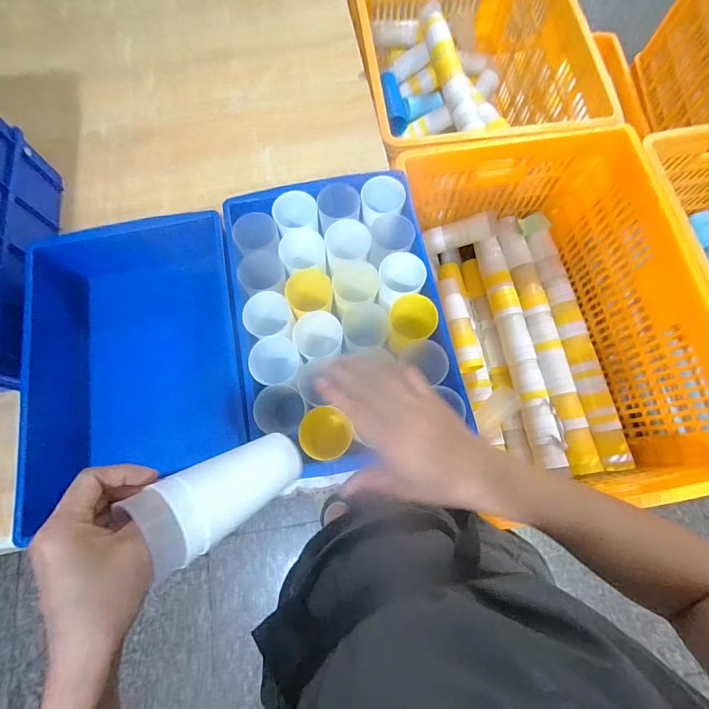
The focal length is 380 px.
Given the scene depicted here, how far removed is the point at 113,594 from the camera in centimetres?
23.7

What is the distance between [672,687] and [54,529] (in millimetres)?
340

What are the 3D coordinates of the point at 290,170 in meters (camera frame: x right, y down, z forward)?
(-0.119, -0.343, 0.707)

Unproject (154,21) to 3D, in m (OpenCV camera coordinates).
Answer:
(-0.458, -0.762, 0.867)

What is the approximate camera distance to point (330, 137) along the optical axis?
726mm

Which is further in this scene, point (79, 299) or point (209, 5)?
point (209, 5)

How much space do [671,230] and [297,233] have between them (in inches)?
25.58

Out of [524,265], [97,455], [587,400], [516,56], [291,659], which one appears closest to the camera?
[291,659]

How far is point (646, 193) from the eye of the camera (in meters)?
0.70

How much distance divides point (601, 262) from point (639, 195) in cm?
16.3

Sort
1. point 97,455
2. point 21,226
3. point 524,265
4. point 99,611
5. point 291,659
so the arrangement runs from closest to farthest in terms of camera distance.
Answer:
point 99,611 < point 291,659 < point 97,455 < point 21,226 < point 524,265

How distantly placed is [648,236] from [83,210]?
1042 millimetres

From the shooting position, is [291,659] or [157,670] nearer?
[291,659]

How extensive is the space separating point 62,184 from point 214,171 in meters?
0.28

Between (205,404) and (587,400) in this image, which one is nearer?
(205,404)

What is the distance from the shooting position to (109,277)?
1.967 feet

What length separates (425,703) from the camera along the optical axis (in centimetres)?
19.8

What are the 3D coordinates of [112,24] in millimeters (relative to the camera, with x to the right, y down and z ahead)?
(-557, -760, 874)

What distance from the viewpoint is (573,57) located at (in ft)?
2.75

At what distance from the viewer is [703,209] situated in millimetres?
964

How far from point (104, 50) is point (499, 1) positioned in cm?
108.0

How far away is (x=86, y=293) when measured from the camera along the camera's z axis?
603mm

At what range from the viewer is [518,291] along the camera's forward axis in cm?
88.3
